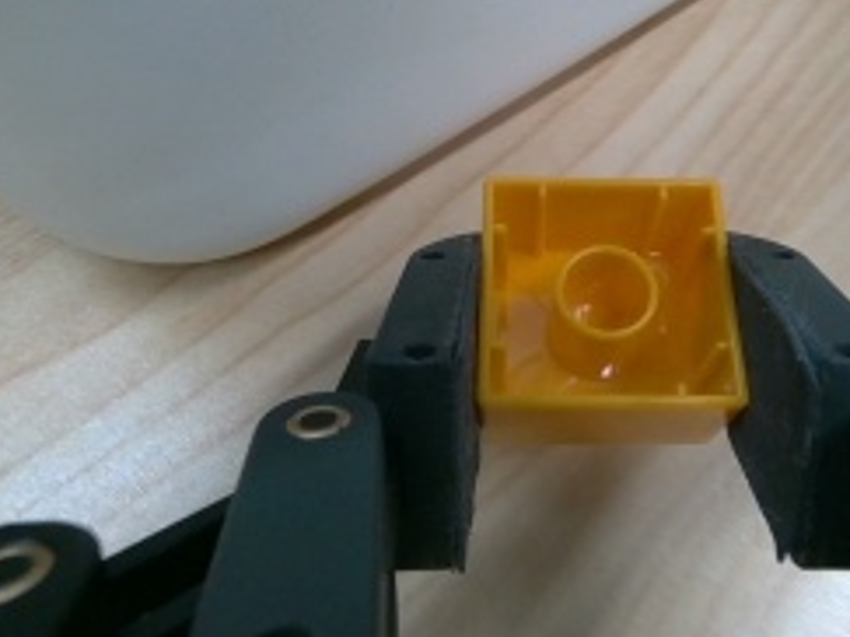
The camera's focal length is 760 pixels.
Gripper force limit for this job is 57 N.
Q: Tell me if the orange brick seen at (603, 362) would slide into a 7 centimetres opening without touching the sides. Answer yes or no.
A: yes
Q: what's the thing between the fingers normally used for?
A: It's a toy building brick, used for snapping together with other bricks to build things.
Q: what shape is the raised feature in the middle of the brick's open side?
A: It's a round hollow tube.
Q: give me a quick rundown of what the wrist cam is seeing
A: A dark two-finger gripper is holding a yellow-orange toy brick with its hollow underside facing the camera. Below it is a light wood-grain surface, and a smooth white object with a rounded corner fills the upper left.
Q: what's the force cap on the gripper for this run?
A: The gripper force is capped at 57 N.
